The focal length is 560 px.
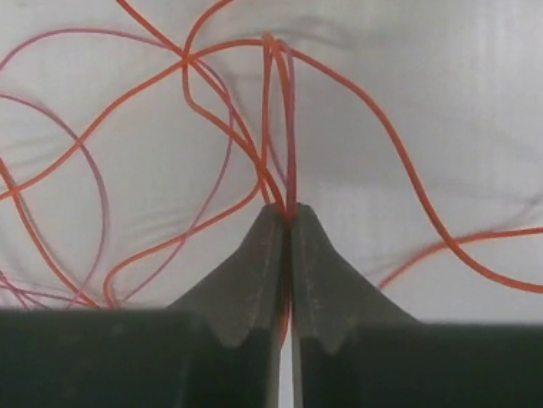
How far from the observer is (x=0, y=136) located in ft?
0.73

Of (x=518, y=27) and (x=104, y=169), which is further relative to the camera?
(x=104, y=169)

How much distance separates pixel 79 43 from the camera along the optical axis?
203mm

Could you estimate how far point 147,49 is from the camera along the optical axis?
0.649ft

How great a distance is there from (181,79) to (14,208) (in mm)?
93

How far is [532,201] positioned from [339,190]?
0.216ft

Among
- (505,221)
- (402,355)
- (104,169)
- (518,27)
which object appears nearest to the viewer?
(402,355)

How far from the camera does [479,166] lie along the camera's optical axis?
0.19m

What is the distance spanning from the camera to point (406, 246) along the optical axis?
0.20 metres

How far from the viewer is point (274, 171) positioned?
203 mm

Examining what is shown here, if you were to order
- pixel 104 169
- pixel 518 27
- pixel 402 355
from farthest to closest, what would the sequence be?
pixel 104 169, pixel 518 27, pixel 402 355

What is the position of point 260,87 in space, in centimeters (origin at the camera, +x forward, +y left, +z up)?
(19.4, 0.4, 4.1)

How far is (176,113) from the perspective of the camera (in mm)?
204

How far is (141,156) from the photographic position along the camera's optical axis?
0.21 meters

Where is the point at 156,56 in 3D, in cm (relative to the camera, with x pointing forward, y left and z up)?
(19.8, 4.2, 5.3)

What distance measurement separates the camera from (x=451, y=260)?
19.9cm

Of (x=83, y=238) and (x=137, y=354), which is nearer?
(x=137, y=354)

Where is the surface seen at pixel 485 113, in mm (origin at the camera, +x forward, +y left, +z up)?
(180, -71, 30)

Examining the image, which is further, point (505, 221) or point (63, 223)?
point (63, 223)

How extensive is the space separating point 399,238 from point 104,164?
0.379 ft

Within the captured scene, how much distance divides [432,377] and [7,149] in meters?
0.23

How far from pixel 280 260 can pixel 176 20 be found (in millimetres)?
114

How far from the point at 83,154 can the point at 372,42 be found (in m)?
0.12
